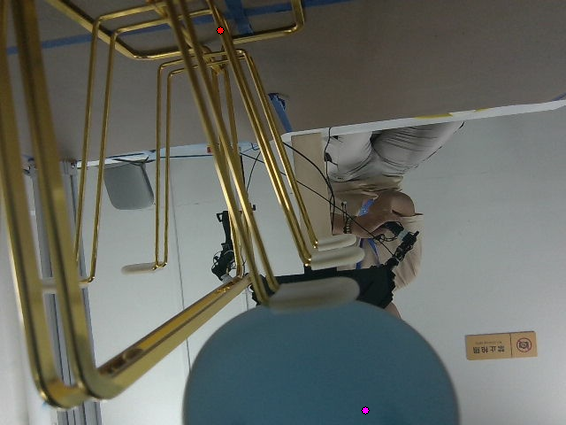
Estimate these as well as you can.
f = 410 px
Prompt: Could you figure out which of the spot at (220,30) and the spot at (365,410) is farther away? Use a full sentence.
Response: Out of the spot at (220,30) and the spot at (365,410), the one further from the camera is the spot at (220,30).

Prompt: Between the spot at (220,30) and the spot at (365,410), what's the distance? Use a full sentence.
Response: The spot at (220,30) and the spot at (365,410) are 18 centimetres apart.

